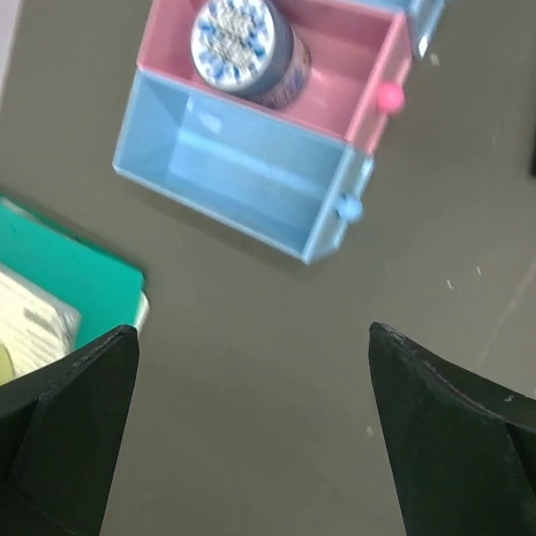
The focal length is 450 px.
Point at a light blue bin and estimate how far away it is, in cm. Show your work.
Pixel: (284, 183)
Edge pixels: (123, 126), (359, 216)
Apparent size = sqrt((359 - 123)^2 + (216 - 126)^2) = 253 px
Physical size: about 18.3 cm
Distance from the camera = focal length * physical size / apparent size = 450 * 18.3 / 253 = 32.5 cm
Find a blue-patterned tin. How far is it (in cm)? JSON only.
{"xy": [248, 52], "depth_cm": 28.2}
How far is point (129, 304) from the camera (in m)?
0.423
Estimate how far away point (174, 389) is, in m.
0.424
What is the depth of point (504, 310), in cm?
30.7
